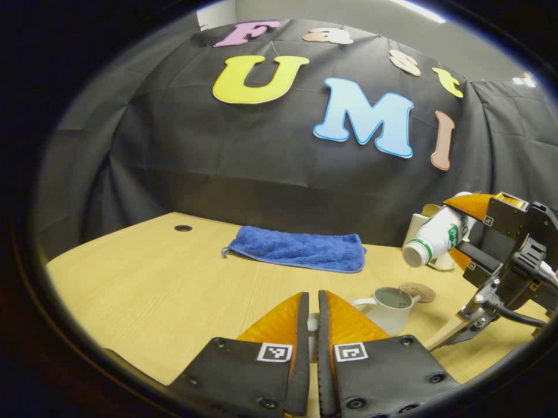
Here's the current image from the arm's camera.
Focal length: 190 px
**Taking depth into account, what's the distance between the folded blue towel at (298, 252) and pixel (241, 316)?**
25.6 centimeters

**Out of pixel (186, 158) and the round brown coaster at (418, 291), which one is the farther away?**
pixel (186, 158)

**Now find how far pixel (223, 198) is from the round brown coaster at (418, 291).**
66.9 centimeters

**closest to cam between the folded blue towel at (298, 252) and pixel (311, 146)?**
the folded blue towel at (298, 252)

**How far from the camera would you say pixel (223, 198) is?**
65.8 centimeters

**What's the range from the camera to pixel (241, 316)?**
21.5 centimeters

